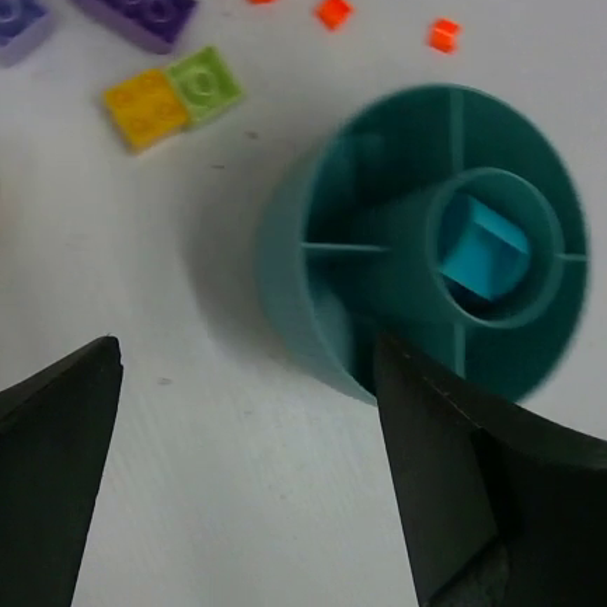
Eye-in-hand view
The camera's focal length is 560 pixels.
gripper lateral delta to the teal brick at (480,250)	right by 0.093m
distance, fingertips to the round teal dish at (432,236)	0.096m
forward distance from fingertips along the approach axis to the teal brick at (480,250)	0.071m
